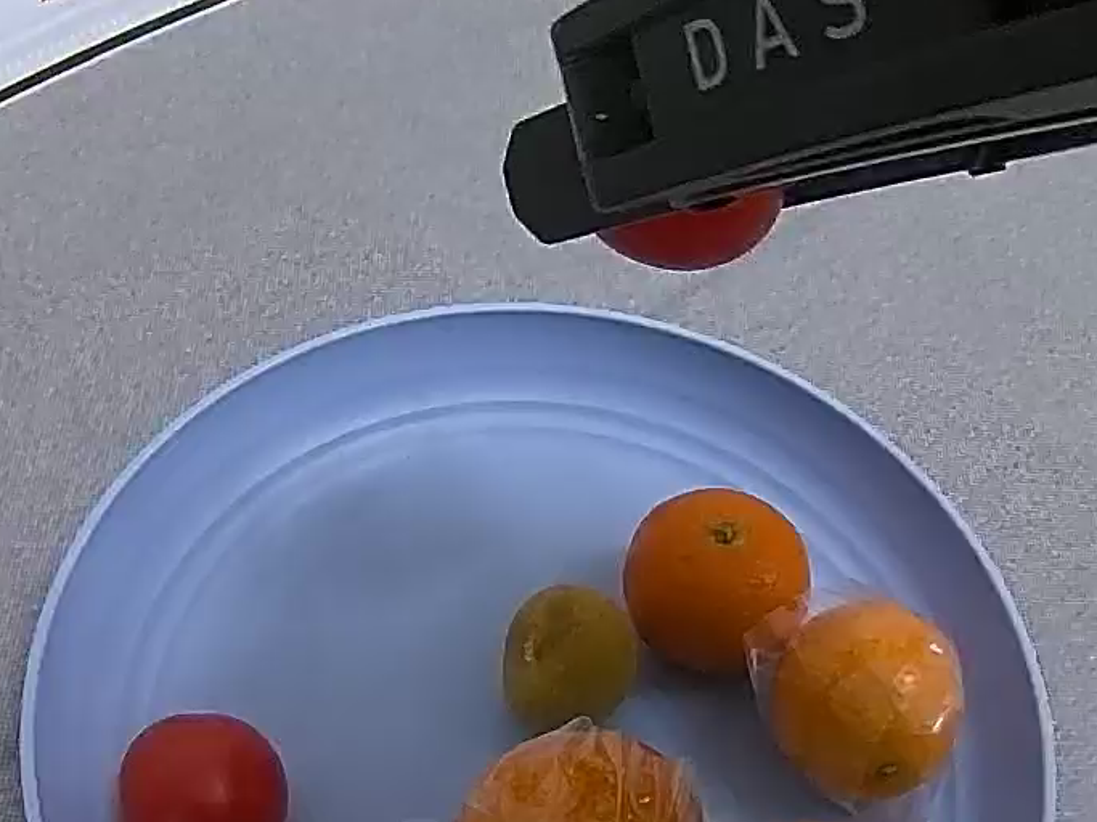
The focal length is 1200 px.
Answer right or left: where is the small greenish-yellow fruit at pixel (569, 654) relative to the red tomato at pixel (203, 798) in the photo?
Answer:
Right
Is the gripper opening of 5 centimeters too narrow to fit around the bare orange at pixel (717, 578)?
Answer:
No
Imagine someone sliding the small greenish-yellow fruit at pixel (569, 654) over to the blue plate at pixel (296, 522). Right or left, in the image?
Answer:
Left
